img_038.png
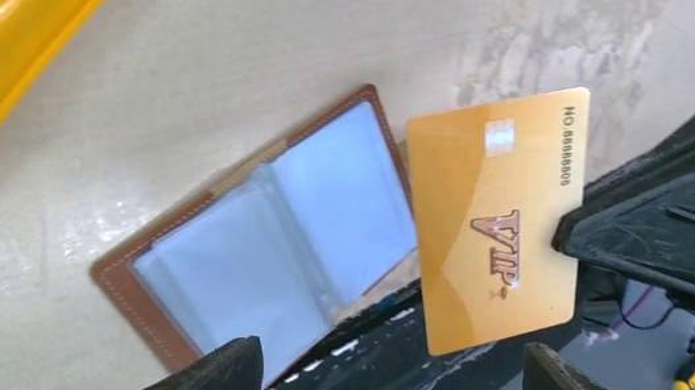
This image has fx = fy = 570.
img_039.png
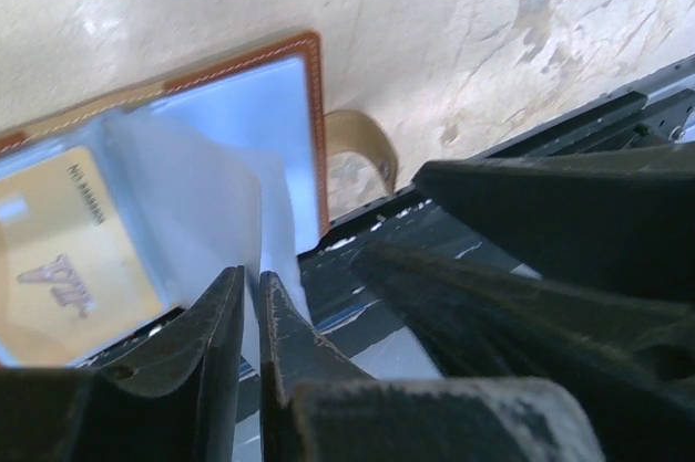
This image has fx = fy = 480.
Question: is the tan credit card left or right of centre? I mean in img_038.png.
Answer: right

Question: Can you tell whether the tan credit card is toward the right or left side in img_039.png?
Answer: left

